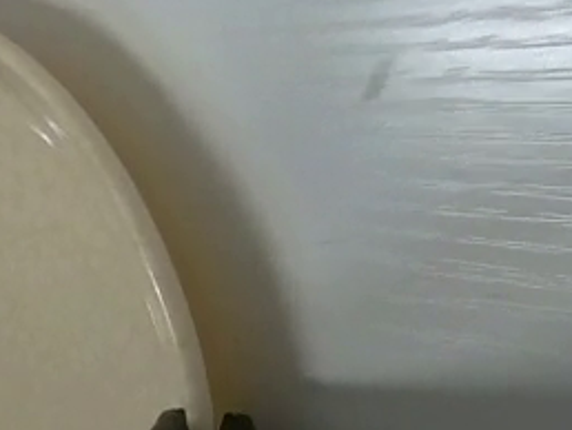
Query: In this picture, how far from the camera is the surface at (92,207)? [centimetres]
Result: 15.6 centimetres
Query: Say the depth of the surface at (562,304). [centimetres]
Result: 10.6 centimetres
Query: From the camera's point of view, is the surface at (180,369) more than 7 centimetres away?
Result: yes
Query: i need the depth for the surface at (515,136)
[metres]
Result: 0.106 metres
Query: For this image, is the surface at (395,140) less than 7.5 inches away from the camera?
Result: yes
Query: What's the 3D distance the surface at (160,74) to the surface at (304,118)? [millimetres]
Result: 30 millimetres
